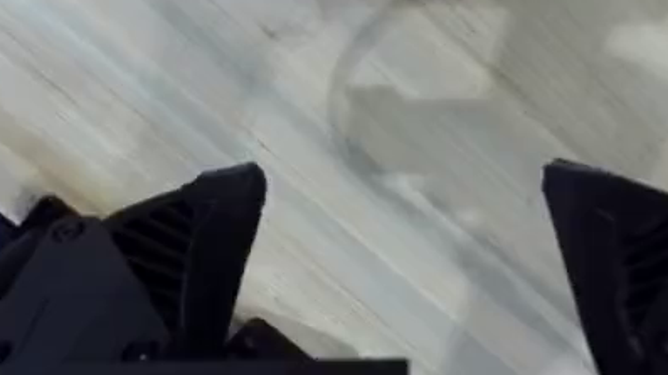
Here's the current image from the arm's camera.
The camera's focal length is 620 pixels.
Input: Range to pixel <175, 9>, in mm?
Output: around 400 millimeters
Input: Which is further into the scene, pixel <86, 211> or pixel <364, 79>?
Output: pixel <86, 211>
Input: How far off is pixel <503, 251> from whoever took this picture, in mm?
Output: around 416 millimeters
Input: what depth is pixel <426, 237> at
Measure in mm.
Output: around 424 millimeters
